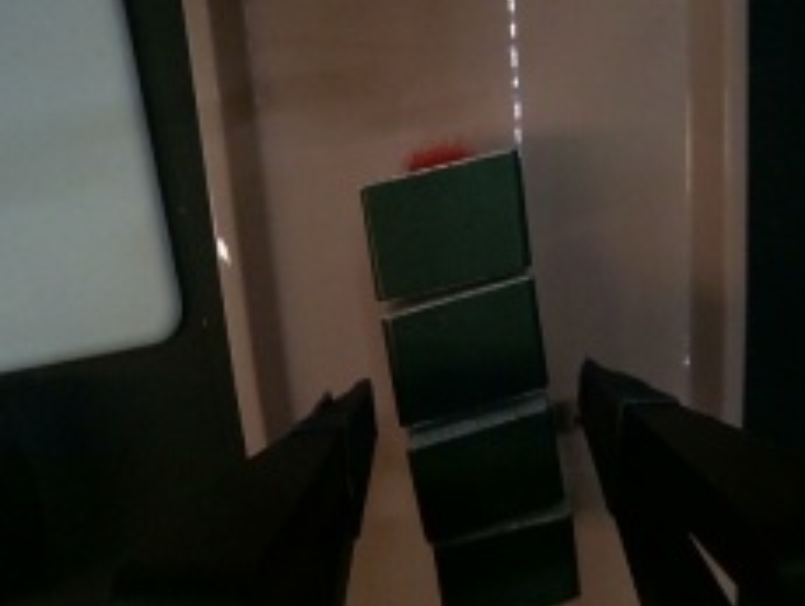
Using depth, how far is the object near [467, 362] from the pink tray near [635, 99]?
roughly 84 millimetres
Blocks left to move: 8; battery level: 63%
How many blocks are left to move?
8 blocks
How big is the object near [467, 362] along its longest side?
roughly 39 millimetres
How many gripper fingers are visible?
Two gripper fingers are visible.
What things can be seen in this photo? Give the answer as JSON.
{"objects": ["dark green blocks", "pinkish tray", "red patch", "white flat object with a rounded corner", "black gripper fingers", "dark surface"]}
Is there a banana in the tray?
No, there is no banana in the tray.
